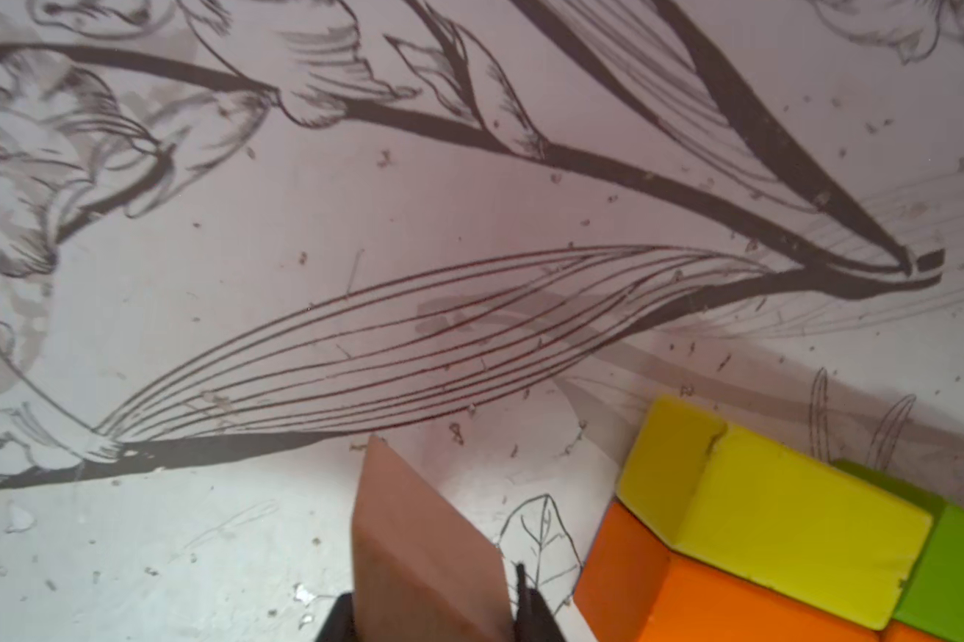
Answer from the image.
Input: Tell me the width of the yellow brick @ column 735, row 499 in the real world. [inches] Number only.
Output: 1.1
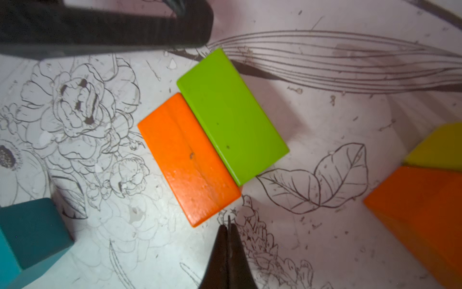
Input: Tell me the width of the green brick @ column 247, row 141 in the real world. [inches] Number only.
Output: 1.1
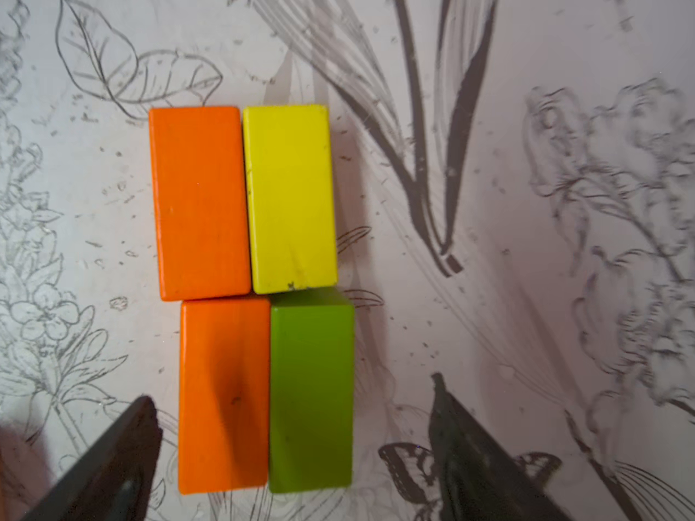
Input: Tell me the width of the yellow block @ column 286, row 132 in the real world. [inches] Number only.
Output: 1.1
